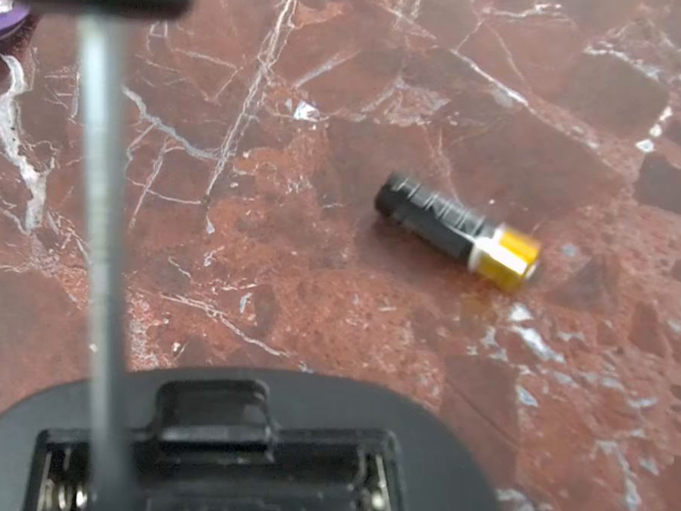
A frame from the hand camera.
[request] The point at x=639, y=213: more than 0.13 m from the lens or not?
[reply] Yep
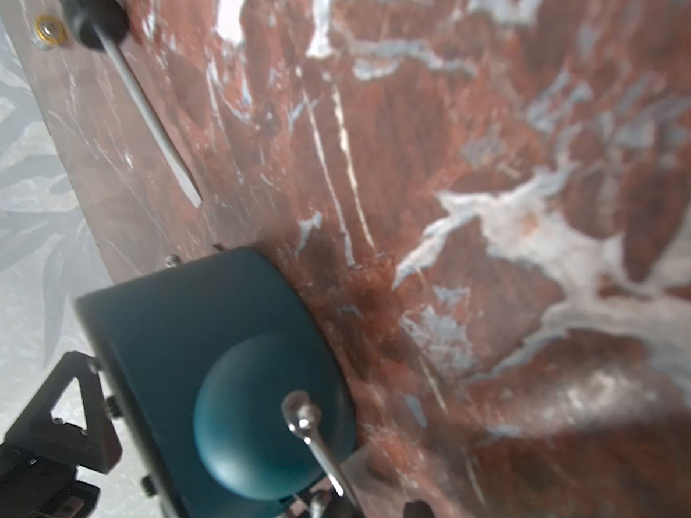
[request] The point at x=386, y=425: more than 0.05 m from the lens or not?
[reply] Yep
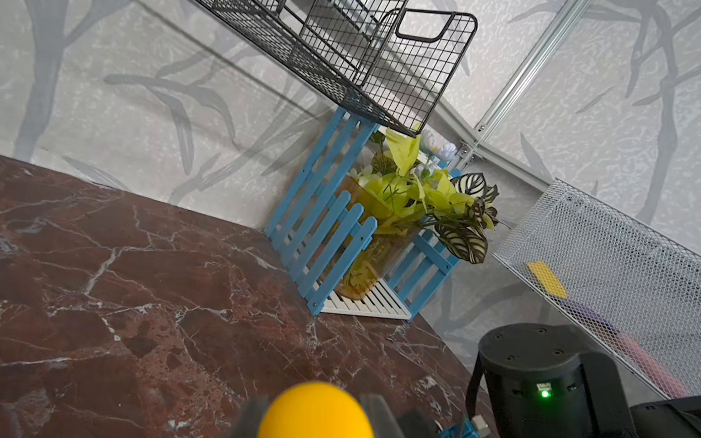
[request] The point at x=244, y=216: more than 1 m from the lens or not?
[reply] Nope
